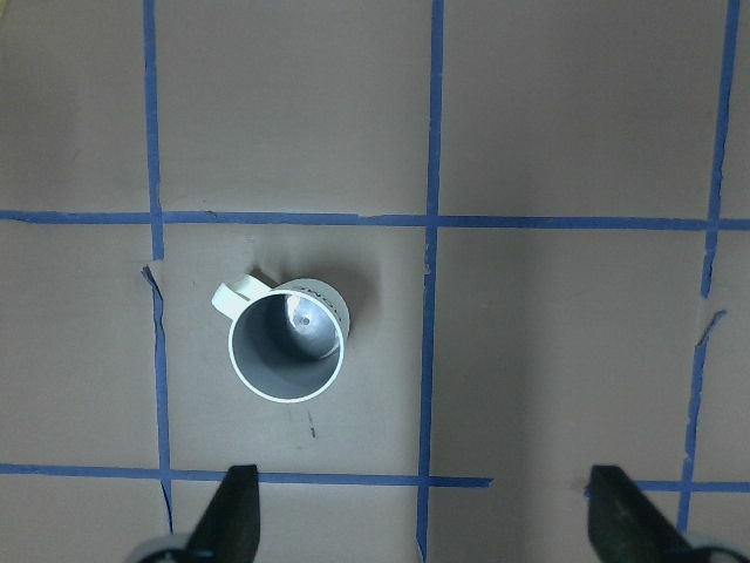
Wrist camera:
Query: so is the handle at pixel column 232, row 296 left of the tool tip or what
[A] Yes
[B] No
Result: A
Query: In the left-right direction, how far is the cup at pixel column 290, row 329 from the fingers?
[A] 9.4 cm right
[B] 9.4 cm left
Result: B
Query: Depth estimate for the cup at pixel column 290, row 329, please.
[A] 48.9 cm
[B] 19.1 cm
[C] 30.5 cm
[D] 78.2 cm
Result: A
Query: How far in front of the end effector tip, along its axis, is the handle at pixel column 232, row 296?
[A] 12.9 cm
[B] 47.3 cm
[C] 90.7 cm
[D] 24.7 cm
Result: D
